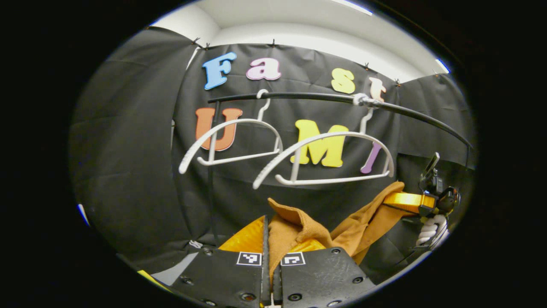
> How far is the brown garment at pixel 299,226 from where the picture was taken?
About 107 mm
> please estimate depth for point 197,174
About 746 mm
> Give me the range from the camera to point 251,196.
About 767 mm
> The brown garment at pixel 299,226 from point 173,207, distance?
About 982 mm
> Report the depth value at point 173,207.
About 687 mm
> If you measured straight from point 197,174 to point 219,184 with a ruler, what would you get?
About 167 mm
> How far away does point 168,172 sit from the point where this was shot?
About 662 mm
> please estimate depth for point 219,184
About 748 mm
